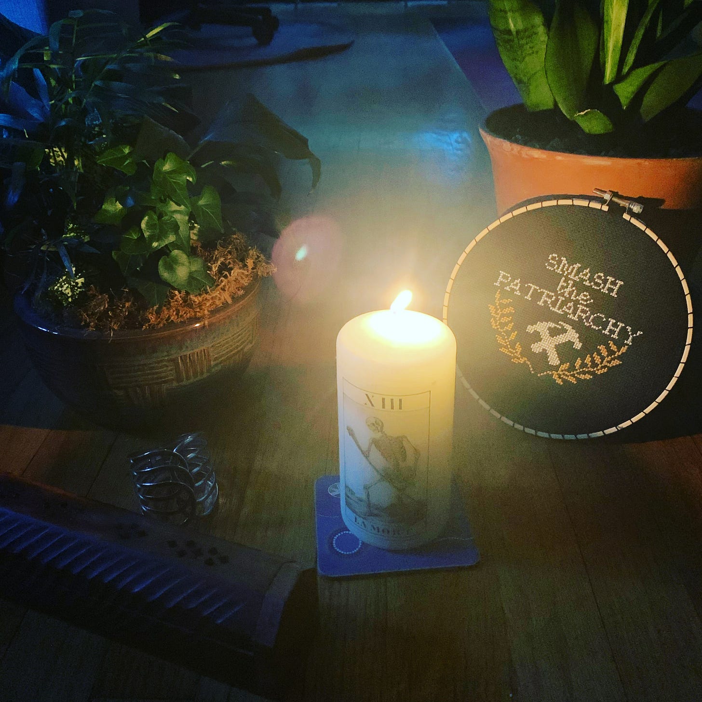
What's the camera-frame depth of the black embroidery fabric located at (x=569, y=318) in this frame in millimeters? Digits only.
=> 643
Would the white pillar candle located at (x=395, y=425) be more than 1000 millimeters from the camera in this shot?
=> No
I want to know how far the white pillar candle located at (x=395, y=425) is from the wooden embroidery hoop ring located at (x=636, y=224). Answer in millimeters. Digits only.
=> 204
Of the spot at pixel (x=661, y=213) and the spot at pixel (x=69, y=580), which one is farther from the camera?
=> spot at pixel (x=661, y=213)
